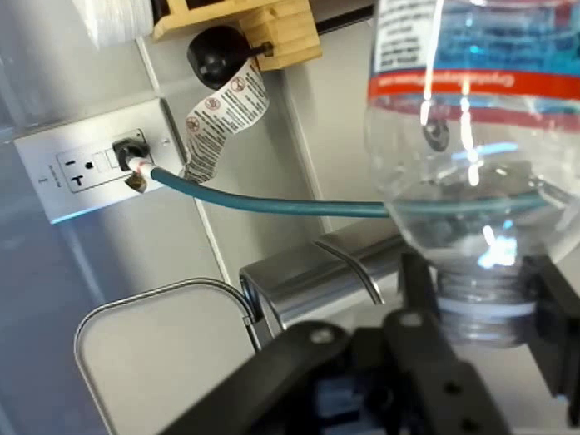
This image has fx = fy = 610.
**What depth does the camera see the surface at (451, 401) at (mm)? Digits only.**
91

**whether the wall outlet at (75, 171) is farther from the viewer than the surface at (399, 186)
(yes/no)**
yes

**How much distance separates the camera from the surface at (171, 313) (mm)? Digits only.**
370

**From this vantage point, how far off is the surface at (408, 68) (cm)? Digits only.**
14.7

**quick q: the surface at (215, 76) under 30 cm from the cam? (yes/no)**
no

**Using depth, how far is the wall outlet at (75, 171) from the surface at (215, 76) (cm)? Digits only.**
13.3

